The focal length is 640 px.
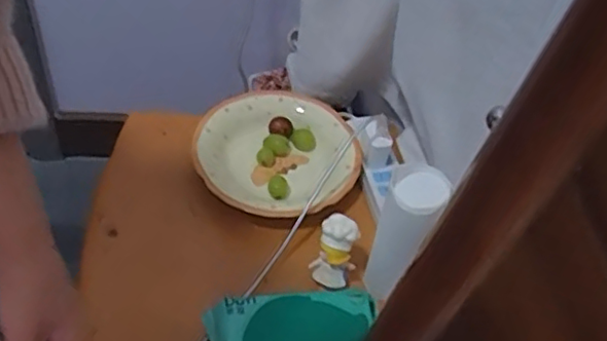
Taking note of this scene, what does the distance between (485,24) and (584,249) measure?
452 millimetres

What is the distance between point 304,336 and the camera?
0.608m

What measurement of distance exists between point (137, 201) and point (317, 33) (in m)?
0.347

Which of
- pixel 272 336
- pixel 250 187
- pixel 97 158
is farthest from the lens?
pixel 97 158

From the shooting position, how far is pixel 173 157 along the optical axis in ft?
2.646

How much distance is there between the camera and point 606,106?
0.202 metres

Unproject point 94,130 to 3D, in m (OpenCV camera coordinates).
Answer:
(-0.414, -0.078, 1.269)

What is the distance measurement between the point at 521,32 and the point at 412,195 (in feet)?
0.582

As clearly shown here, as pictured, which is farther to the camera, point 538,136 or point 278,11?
point 278,11

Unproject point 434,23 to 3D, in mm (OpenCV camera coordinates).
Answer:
(144, -162, 705)

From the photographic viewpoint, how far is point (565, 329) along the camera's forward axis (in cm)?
20.8

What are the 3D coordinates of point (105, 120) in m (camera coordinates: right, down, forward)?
(-0.389, -0.098, 1.262)

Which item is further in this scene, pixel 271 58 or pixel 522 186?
pixel 271 58

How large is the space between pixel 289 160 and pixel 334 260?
19.0 cm

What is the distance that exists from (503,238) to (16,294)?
0.333 metres

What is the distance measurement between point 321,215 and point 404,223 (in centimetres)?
10.0

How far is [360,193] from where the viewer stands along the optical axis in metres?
0.825

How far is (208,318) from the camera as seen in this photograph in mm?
647

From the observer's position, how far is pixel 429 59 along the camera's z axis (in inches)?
28.66

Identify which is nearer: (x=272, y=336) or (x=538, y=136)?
(x=538, y=136)

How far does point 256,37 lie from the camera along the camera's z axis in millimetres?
1150

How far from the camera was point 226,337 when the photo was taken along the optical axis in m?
0.606

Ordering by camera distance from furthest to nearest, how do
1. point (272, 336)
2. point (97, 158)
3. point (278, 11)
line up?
point (97, 158) > point (278, 11) > point (272, 336)
